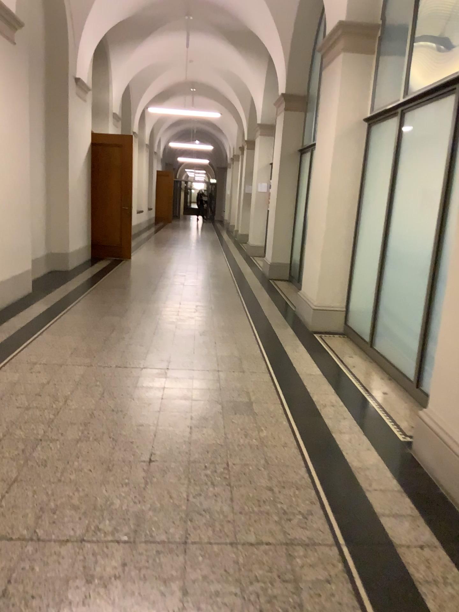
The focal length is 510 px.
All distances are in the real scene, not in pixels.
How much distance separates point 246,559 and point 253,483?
54 centimetres

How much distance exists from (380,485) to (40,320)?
3.66 metres

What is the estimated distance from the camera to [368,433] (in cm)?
309

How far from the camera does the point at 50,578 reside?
177 centimetres

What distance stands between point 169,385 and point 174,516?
154cm

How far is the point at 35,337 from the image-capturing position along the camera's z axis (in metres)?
4.50

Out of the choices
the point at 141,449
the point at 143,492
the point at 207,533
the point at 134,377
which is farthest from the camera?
the point at 134,377

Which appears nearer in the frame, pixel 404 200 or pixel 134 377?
pixel 134 377

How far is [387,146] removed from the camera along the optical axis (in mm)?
4438

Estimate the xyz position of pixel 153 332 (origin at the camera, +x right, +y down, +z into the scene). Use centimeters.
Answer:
(-73, 32, 492)

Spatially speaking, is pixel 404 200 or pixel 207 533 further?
pixel 404 200

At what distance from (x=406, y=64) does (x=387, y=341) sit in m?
2.28

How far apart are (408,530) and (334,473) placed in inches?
19.4

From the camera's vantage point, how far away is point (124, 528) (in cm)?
206

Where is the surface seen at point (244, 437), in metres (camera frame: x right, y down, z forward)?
(0.09, 0.80, 2.92)

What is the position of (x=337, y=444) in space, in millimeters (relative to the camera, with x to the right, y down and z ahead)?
(617, 827, 2885)

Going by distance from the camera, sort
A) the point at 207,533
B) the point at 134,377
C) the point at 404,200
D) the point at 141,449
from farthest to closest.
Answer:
the point at 404,200 → the point at 134,377 → the point at 141,449 → the point at 207,533

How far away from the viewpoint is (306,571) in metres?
1.88

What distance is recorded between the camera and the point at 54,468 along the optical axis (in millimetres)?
2463

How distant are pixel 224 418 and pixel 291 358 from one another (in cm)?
142

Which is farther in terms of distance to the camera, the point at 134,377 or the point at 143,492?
the point at 134,377

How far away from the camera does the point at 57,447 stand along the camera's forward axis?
8.75 ft

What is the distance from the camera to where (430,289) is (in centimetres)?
346
